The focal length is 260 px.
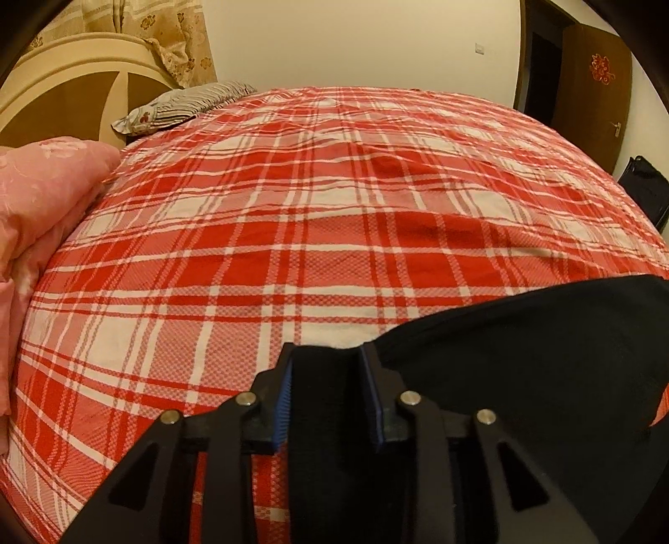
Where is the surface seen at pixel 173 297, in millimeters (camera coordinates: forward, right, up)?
(156, -108, -9)

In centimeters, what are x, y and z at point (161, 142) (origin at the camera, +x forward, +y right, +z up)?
(46.0, -40.8, 35.1)

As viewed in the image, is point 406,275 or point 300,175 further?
point 300,175

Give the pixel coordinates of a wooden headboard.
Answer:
(70,92)

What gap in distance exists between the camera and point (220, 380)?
12.1 centimetres

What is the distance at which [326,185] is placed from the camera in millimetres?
241

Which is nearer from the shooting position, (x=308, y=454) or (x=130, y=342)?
(x=308, y=454)

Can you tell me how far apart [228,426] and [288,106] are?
2.268 feet

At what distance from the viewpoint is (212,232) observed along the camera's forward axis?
201 millimetres

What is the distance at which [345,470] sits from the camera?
0.279ft

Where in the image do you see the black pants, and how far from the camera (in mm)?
[522, 359], 104 mm

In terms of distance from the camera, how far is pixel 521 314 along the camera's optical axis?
12.4 centimetres

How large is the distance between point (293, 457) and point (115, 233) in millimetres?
298

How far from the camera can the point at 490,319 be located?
0.404 ft

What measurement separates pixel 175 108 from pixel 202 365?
870 millimetres

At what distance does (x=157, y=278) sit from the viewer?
0.168 meters

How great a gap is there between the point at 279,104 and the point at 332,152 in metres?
0.460

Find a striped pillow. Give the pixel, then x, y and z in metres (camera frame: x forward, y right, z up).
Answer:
[183, 104], at (0.588, -0.472, 0.595)

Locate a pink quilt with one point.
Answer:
(37,218)

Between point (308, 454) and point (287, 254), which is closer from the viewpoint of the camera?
point (308, 454)

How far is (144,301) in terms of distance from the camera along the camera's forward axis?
15.4cm
